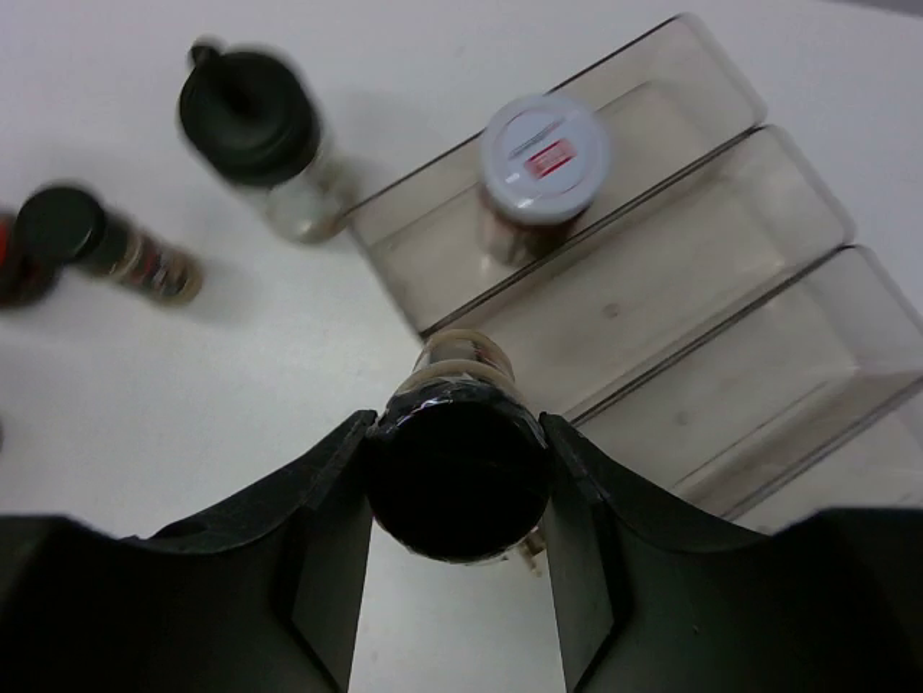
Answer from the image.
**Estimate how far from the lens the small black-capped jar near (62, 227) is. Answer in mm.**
About 258 mm

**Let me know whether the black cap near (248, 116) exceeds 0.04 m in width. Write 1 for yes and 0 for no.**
1

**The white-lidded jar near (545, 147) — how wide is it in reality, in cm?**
About 5.9 cm

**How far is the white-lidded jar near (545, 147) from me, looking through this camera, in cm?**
About 26.6 cm

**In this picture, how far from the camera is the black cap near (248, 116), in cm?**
About 25.7 cm

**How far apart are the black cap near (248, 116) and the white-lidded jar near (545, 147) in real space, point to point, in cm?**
About 13.7 cm

